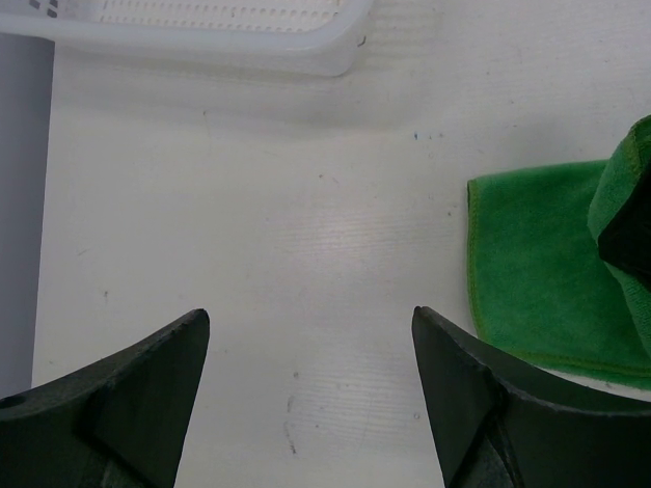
How far into the scene is pixel <452, 448>, counting from the camera? (in centimetres)
about 10.3 cm

Please report the distance between the lens and pixel <45, 158>. (in centimetres)
about 42.1 cm

which one closer to camera, pixel <222, 175> or pixel <643, 142>?
pixel <643, 142>

